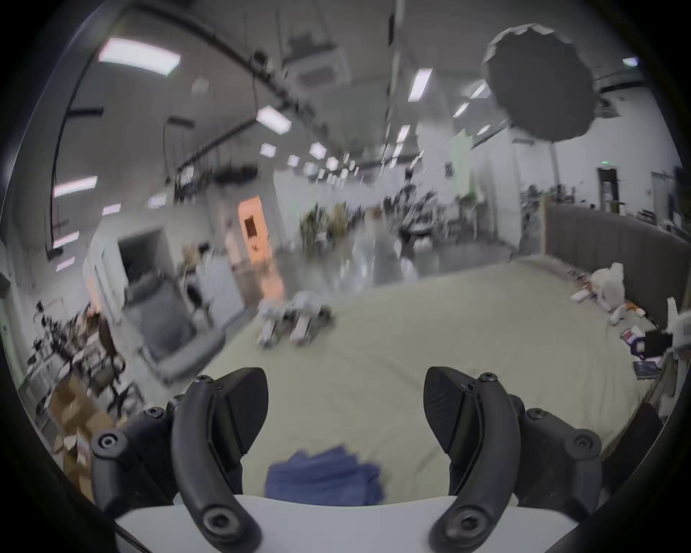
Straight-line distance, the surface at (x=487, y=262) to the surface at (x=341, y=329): 96.6 inches.
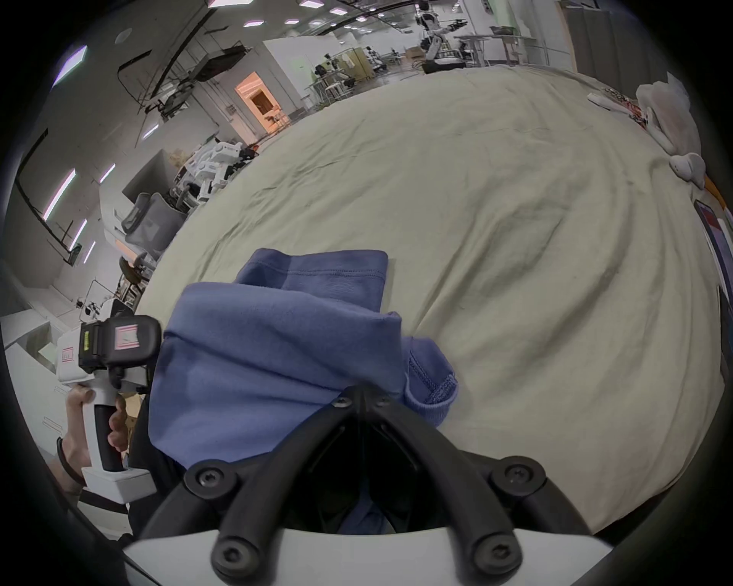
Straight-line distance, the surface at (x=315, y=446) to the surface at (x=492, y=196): 7.5 inches.
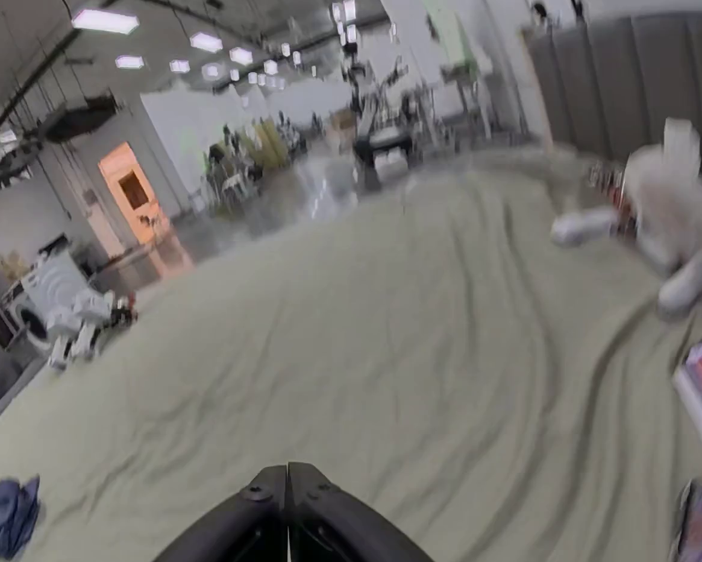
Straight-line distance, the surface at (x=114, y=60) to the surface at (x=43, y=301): 291.3 inches.
